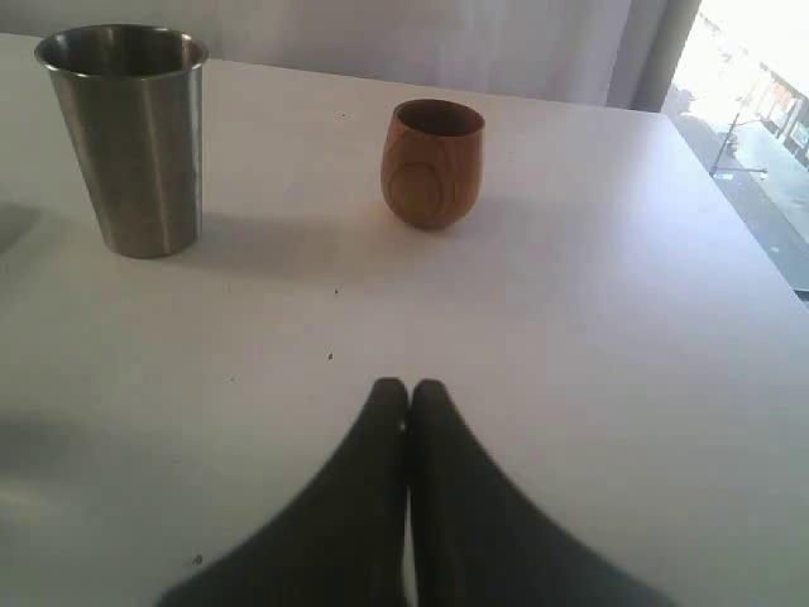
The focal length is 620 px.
**Suppose the steel tumbler at (127, 139) and the wooden cup at (432, 163) swapped spots. In the image, which side of the wooden cup at (432, 163) would the steel tumbler at (127, 139) then be on: left or right?**
right

**If a robot used the wooden cup at (432, 163)'s position as its estimate of where the steel tumbler at (127, 139) is, which way would that estimate be off in the image, right or left?**
right

